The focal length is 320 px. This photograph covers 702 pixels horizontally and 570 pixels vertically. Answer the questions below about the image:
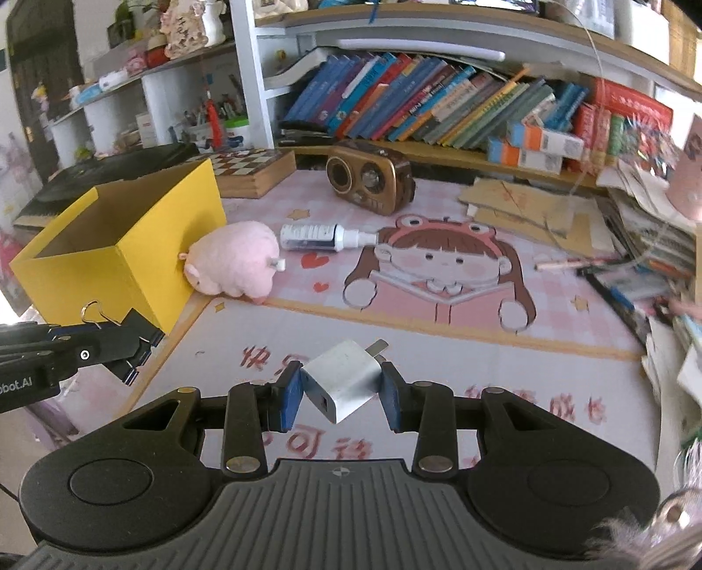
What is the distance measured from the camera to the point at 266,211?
19.64 inches

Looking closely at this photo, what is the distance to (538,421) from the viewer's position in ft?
0.217

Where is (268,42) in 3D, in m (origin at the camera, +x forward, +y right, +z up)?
(0.558, -0.154, 0.551)

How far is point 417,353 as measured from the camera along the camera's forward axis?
0.898 feet

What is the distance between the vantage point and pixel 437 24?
1.470 ft

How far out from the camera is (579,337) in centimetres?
26.0

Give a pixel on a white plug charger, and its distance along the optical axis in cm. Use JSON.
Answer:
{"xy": [345, 379], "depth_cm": 12.3}

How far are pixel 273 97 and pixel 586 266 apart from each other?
651mm

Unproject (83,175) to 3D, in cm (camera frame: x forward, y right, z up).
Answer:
(80.1, -85.6, 38.9)

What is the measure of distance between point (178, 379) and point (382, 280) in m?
0.230

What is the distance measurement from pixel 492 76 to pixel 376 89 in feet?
0.753

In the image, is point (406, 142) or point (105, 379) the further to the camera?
point (406, 142)

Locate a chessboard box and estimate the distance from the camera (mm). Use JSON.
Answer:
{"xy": [249, 169], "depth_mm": 534}

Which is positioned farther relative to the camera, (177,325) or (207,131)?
(207,131)

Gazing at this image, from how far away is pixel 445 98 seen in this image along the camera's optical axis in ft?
1.702

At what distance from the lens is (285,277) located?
36.8 cm

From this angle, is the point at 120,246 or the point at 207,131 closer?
the point at 120,246

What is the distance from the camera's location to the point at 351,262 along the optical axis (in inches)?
14.88

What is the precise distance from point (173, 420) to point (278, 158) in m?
0.579
